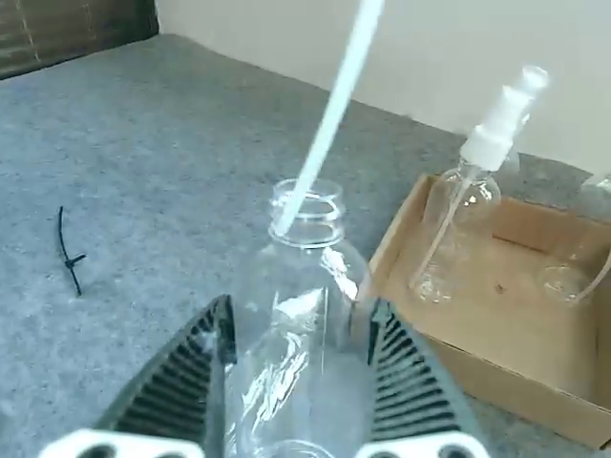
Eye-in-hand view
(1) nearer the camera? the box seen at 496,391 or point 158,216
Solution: the box seen at 496,391
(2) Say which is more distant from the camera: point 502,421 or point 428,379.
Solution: point 502,421
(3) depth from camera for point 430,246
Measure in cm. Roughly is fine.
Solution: 29 centimeters
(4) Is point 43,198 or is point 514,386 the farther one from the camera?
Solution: point 43,198
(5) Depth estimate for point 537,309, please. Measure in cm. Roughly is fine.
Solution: 30 centimeters
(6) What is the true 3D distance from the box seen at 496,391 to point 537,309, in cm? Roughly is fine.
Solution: 9 centimeters
